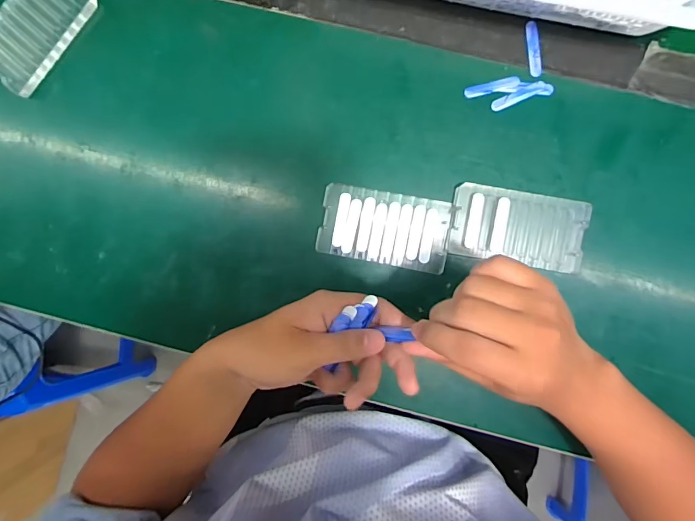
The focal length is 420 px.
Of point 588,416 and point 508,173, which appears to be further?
point 508,173

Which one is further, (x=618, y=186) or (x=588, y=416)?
(x=618, y=186)

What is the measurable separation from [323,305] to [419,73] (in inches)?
9.52

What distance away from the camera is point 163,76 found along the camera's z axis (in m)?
0.419

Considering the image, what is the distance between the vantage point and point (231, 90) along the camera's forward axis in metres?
0.413

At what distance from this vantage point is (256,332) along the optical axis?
30.2cm

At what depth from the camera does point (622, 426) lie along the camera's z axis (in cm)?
29.7

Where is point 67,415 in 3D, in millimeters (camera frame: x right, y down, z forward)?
(-745, 413, 1106)

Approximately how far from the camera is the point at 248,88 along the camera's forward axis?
0.411 meters

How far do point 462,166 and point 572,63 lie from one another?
0.138 metres

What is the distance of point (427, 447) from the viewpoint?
424 millimetres

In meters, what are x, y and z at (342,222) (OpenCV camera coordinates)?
(-0.005, -0.036, 0.401)

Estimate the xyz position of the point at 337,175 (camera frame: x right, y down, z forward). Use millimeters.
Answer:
(-10, -83, 413)

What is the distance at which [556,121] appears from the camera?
0.400m

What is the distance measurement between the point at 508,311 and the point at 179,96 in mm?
367

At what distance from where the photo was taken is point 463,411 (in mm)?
419

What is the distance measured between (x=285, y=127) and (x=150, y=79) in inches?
5.70

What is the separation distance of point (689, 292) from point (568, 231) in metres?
0.128

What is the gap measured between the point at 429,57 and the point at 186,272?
1.035 feet

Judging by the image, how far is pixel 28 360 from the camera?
718mm
